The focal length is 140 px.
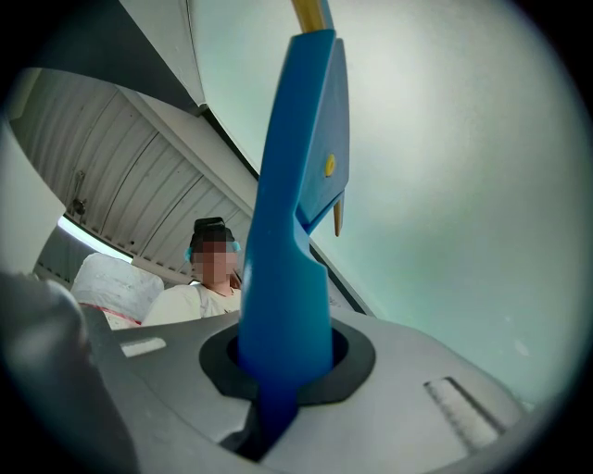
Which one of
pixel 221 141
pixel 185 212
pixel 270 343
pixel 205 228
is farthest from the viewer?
pixel 185 212

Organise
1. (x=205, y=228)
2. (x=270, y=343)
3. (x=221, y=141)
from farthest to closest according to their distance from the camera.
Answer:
(x=221, y=141), (x=205, y=228), (x=270, y=343)

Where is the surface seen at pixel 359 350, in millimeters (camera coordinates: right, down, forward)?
(30, 54, 49)

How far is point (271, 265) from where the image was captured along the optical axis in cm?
6.0

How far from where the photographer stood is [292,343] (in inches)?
2.14

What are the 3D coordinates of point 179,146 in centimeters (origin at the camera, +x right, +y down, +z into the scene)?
(-112.0, -83.4, 101.8)

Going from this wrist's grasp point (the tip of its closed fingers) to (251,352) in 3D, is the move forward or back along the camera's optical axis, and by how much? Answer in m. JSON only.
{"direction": "back", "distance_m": 0.051}

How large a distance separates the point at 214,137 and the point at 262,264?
1559mm

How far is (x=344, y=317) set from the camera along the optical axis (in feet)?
0.247

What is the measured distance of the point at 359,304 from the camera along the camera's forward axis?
121.7 centimetres

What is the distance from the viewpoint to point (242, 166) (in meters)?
1.408

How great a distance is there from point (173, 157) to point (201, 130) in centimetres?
52.9

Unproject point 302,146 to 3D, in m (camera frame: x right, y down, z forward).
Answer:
(0.004, -0.039, 0.059)

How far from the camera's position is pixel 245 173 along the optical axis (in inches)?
58.28

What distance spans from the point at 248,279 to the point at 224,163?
160.1cm

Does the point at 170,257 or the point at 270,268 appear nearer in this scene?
the point at 270,268

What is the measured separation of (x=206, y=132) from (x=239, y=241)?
1.779 metres

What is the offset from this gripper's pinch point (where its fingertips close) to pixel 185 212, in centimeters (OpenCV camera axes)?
(-143.6, -31.1, 149.4)

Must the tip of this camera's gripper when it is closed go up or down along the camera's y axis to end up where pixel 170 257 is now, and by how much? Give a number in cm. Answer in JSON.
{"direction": "down", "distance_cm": 36.5}

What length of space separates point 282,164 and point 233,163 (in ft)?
5.225

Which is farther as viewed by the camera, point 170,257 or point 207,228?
point 170,257

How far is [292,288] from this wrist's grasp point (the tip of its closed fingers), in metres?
0.057

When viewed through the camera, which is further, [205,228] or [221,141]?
[221,141]

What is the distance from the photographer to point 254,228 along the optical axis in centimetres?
6.4

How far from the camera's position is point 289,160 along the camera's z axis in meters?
0.060

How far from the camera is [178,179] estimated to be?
132.3 cm

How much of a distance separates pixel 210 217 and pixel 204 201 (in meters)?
0.271
